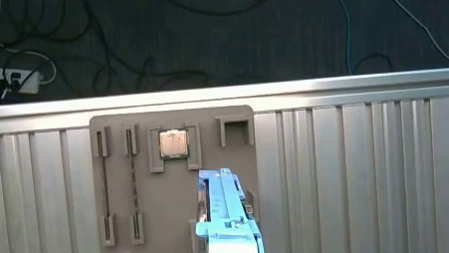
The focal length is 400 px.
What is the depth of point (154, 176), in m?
0.497
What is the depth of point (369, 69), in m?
1.358
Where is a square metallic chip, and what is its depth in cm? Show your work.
Position in the image: (173, 140)
Edges: (159, 143), (188, 143)
Apparent size = 188 - 159 = 29 px
True size ≈ 3.6 cm
Distance = focal length * true size / apparent size = 400 * 3.6 / 29 = 49.7 cm
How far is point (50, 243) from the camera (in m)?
0.506
